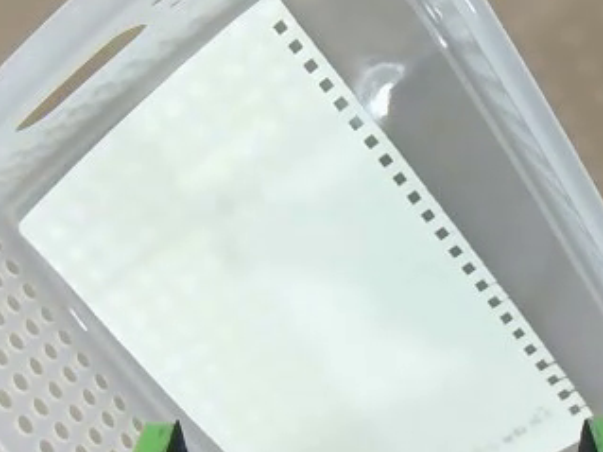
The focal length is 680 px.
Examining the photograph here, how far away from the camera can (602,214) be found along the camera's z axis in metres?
0.16

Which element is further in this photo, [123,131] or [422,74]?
[123,131]

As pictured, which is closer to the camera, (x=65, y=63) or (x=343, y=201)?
(x=65, y=63)

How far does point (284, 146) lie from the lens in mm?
243

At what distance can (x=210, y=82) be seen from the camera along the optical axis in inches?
9.42

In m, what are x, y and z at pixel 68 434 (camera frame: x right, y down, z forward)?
(-0.091, 0.078, 0.246)

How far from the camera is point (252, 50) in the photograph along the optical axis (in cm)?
23.4

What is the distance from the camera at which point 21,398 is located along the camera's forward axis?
23.7 cm

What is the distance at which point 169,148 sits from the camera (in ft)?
0.82

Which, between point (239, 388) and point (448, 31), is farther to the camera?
point (239, 388)

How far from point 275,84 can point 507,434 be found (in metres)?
0.17

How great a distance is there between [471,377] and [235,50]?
0.500 ft

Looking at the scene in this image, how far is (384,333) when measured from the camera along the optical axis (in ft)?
0.85

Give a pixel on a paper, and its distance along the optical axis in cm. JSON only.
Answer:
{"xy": [293, 284], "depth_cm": 25.9}

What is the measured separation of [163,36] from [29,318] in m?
0.13

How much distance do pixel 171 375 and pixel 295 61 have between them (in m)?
0.14

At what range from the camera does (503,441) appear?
26.5 centimetres

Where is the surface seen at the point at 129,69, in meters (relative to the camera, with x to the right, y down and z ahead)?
(-0.058, -0.052, 0.221)
